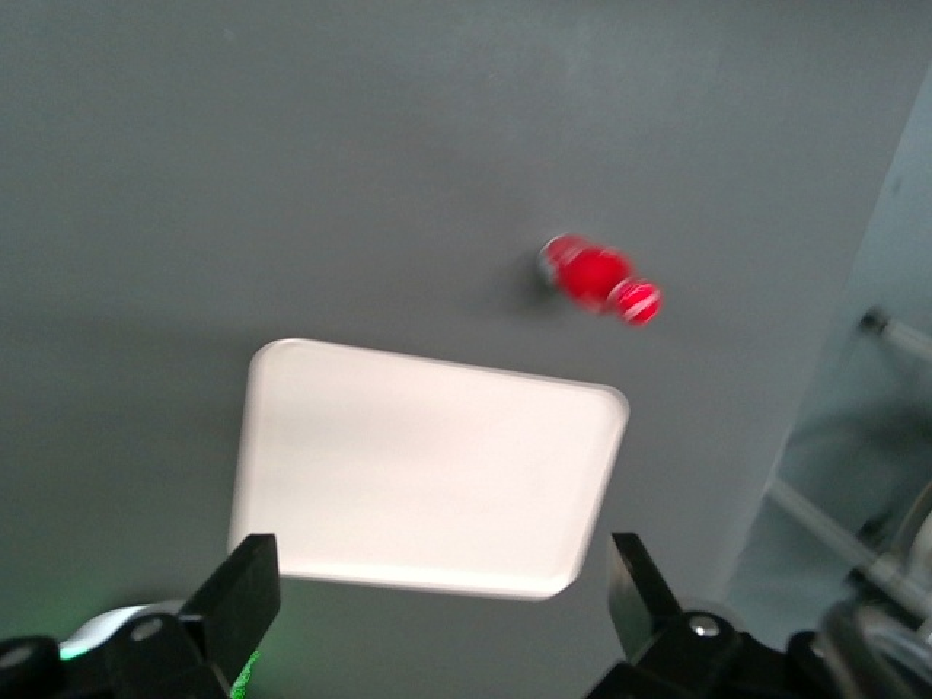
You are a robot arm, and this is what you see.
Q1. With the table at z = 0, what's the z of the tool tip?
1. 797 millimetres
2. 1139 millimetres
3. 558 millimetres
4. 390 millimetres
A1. 4

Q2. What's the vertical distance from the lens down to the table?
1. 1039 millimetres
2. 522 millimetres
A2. 2

